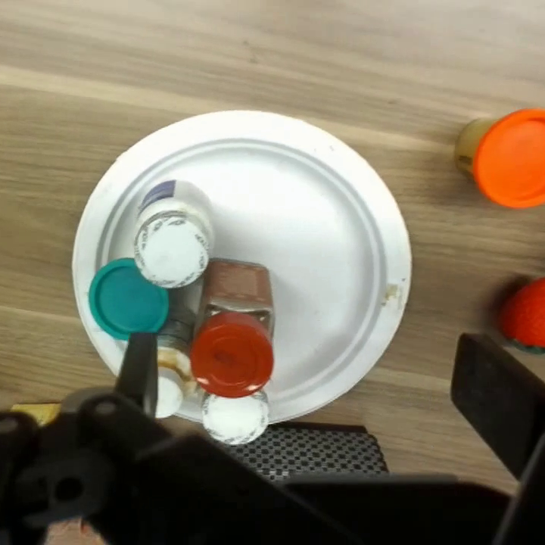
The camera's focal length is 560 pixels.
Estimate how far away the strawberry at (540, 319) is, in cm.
34.7
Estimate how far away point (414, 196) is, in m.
0.358
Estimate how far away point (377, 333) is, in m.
0.371
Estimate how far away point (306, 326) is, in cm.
39.2
